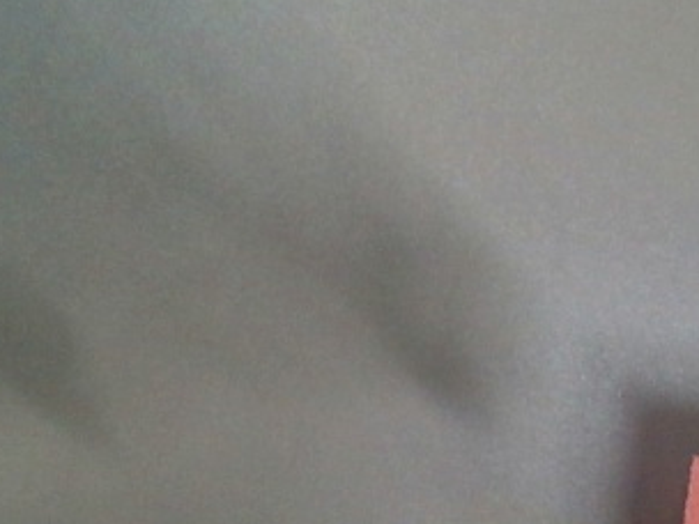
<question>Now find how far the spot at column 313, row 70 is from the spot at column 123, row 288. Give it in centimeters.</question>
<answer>6.7 cm.</answer>
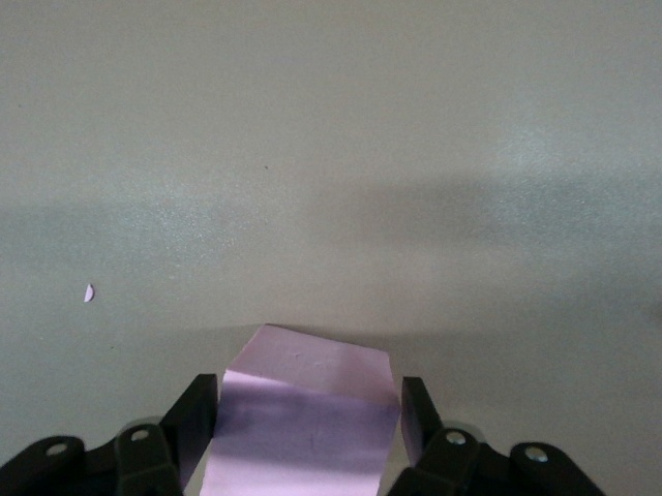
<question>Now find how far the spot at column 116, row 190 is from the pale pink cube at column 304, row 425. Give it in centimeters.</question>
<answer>14.5 cm.</answer>
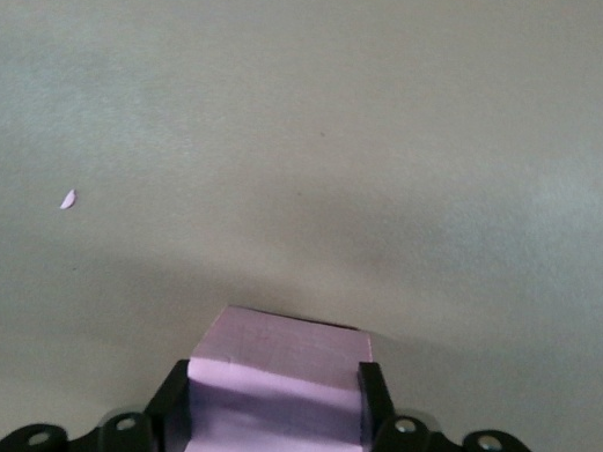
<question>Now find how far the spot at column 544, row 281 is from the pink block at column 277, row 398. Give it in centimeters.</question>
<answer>13.6 cm.</answer>
